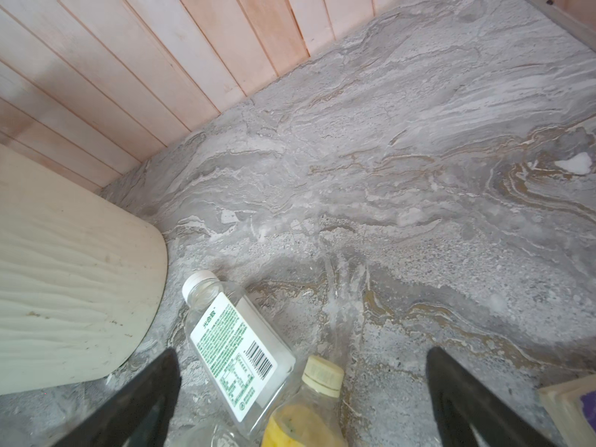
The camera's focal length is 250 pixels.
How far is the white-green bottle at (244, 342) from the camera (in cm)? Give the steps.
True size ≈ 7.1 cm
Edges: (204, 366), (273, 327)
Apparent size = √((273 - 204)² + (366 - 327)²) = 79 px
Depth = focal length × true size / apparent size = 250 × 7.1 / 79 = 22.5 cm
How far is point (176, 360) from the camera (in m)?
0.092
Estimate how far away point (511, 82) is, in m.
0.251
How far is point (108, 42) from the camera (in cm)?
38.8
